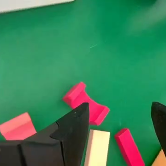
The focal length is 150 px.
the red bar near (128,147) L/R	right
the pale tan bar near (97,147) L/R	left
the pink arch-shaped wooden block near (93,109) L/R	left
